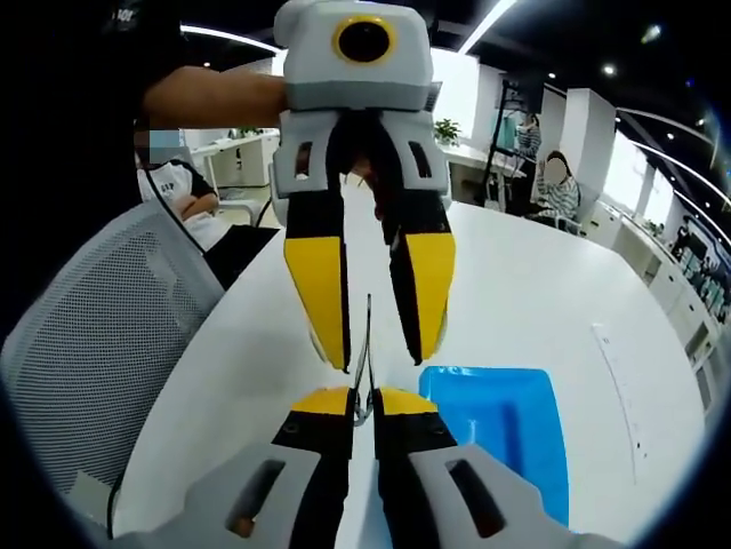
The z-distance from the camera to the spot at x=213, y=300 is 11 inches.
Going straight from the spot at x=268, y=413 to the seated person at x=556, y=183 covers 88 inches.
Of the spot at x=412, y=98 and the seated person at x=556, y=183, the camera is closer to the spot at x=412, y=98.
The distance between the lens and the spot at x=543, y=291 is 13 inches.
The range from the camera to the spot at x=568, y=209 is 55 inches.
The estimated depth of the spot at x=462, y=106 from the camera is 116 inches.
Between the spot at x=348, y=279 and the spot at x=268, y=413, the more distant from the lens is the spot at x=348, y=279.
